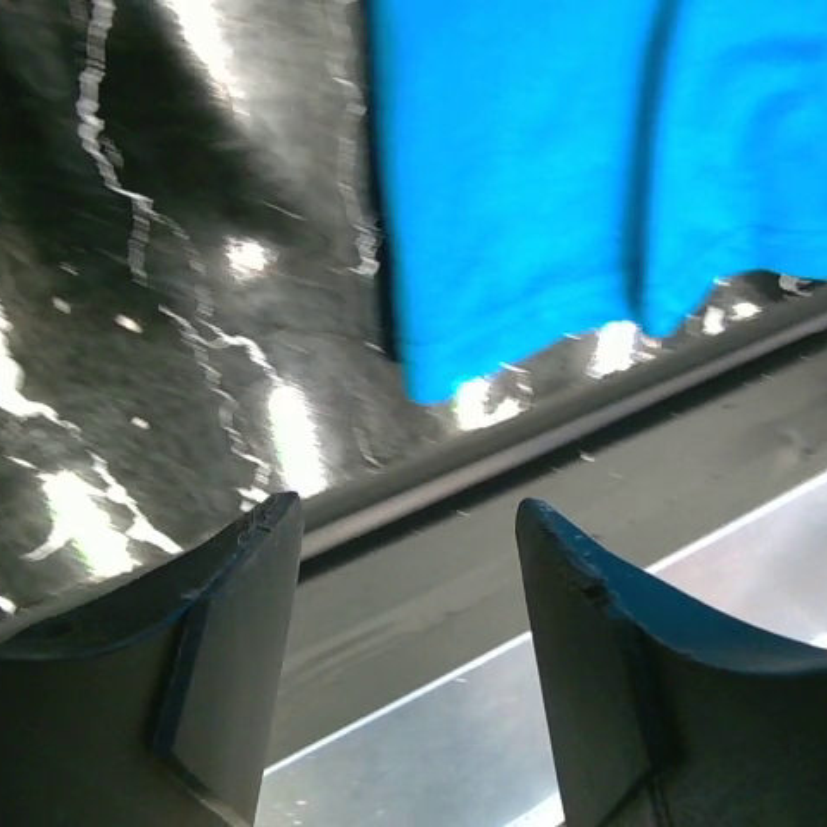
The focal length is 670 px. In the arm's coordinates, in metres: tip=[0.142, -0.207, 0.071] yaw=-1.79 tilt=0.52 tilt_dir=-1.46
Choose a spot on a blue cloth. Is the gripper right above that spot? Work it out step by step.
Blue cloth: at (590, 159)
Where the gripper would land: (306, 361)
Error right in the image: about 0.086 m
Error up in the image: about 0.047 m
Image right, in the arm's axes = (cos(yaw), sin(yaw)) = (cos(-1.79), sin(-1.79)) = (-0.217, -0.976)
Image up, in the arm's axes = (-sin(yaw), cos(yaw)) = (0.976, -0.217)
Move = error right * image right + error up * image up = 0.086 * (-0.217, -0.976) + 0.047 * (0.976, -0.217) = (0.027, -0.094) m
Goal = tip + move = (0.142, -0.207) + (0.027, -0.094) = (0.169, -0.301) m
Length of the move = sqrt(0.027^2 + (-0.094)^2) = 0.098 m
Lined up (within 0.02 m)? 0.098 >= 0.02, so no
